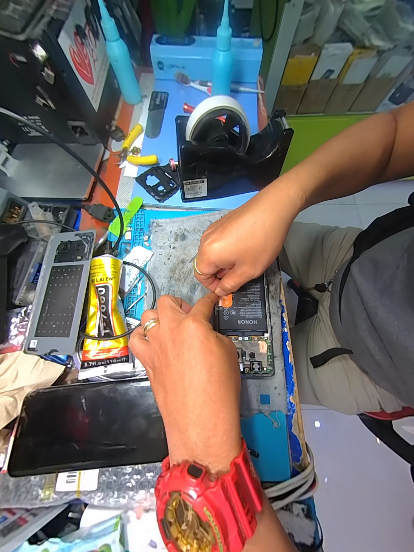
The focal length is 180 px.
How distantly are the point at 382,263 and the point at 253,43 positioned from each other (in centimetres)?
47.1

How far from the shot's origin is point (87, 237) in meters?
0.242

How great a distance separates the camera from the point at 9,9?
0.640ft

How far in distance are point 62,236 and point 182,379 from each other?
0.254 metres

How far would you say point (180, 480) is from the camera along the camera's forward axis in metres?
0.107

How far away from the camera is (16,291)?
0.220m

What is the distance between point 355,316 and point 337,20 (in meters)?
1.047

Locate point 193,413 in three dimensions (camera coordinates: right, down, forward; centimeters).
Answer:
(-1.0, 10.0, 12.9)

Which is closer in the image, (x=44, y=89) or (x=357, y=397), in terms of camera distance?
(x=44, y=89)

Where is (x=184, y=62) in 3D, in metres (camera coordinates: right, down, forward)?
(-0.043, -0.410, 0.340)

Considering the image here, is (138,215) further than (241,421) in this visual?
Yes

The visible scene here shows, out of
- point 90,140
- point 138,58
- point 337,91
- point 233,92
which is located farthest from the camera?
point 337,91

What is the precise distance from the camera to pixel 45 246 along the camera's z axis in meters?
0.243

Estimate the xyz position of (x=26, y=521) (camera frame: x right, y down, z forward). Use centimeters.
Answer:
(-16.3, 22.0, 15.9)

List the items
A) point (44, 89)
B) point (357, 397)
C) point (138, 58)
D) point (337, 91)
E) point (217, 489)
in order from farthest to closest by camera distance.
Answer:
point (337, 91) > point (138, 58) > point (357, 397) > point (44, 89) > point (217, 489)

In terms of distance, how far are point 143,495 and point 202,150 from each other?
1.206 ft

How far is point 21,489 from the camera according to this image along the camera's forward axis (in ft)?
0.554

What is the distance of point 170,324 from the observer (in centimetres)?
17.8

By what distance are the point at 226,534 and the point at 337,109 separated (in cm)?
131.1

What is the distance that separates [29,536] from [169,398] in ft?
0.539

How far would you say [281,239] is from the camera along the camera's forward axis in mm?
178

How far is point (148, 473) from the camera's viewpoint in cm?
17.0

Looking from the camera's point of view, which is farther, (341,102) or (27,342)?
(341,102)
